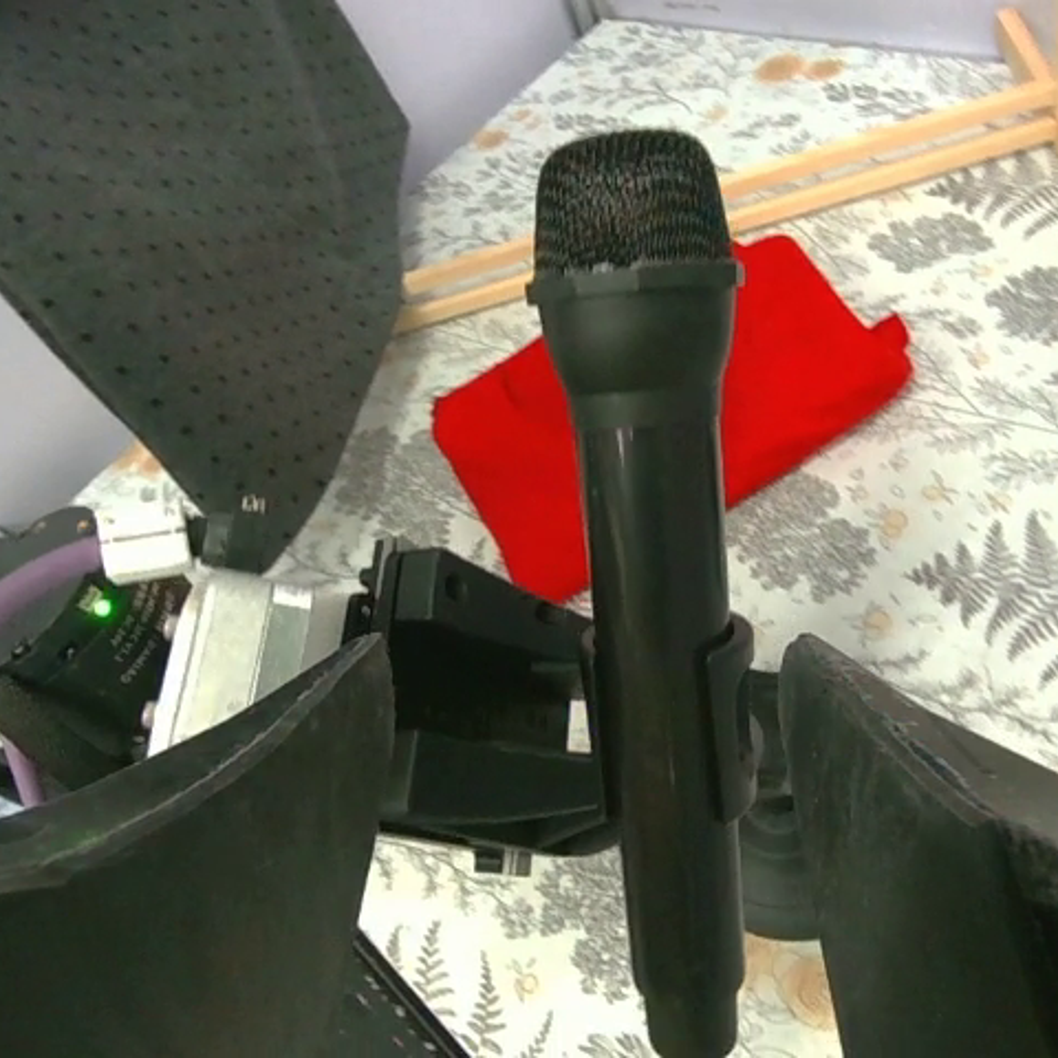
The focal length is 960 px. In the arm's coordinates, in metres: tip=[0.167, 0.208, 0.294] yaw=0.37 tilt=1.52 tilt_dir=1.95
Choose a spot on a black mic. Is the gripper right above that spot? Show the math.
Black mic: at (635, 285)
Spot straight below the gripper: (747, 881)
Offset right in the image ~ 0.011 m (as if seen from straight overhead; perspective puts the point's pixel left of the landing spot)
Offset up in the image ~ 0.087 m
Image right, in the arm's axes = (cos(yaw), sin(yaw)) = (cos(0.37), sin(0.37)) = (0.932, 0.362)
Image up, in the arm's axes = (-sin(yaw), cos(yaw)) = (-0.362, 0.932)
Move = offset right * image right + offset up * image up = 0.011 * (0.932, 0.362) + 0.087 * (-0.362, 0.932) = (-0.021, 0.085) m
Target = tip + move = (0.167, 0.208) + (-0.021, 0.085) = (0.146, 0.293) m
Length of the move = sqrt((-0.021)**2 + 0.085**2) = 0.088 m
Lined up (within 0.02 m)? 0.088 >= 0.02, so no
